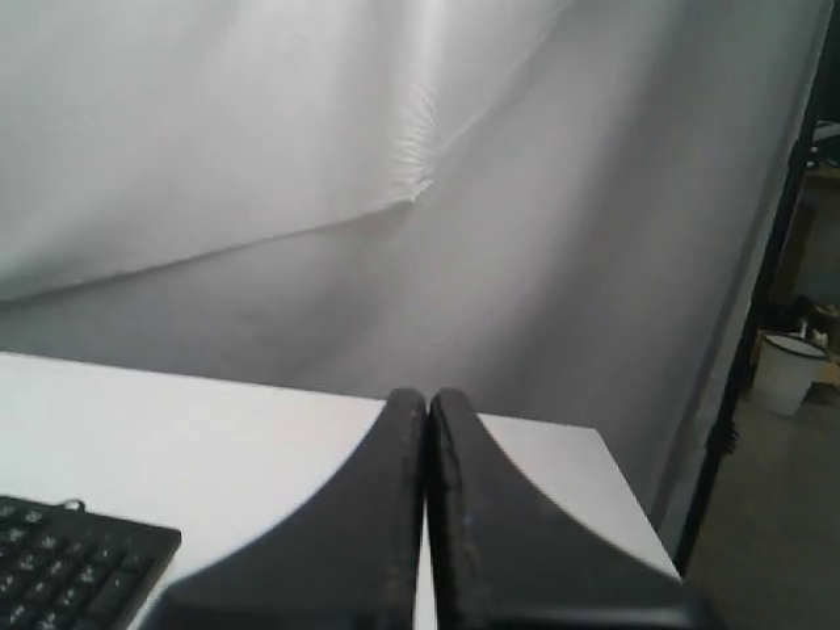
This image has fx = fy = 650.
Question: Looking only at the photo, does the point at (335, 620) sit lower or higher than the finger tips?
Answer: The point at (335, 620) is lower in the photo.

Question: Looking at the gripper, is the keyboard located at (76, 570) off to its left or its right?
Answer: Looks like left.

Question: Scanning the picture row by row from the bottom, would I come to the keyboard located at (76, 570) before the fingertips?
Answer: Yes.

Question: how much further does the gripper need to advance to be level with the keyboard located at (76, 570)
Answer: Roughly 22.0 centimeters.

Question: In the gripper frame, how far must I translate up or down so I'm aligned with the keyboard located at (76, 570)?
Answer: Offset is 23.1 centimeters down.

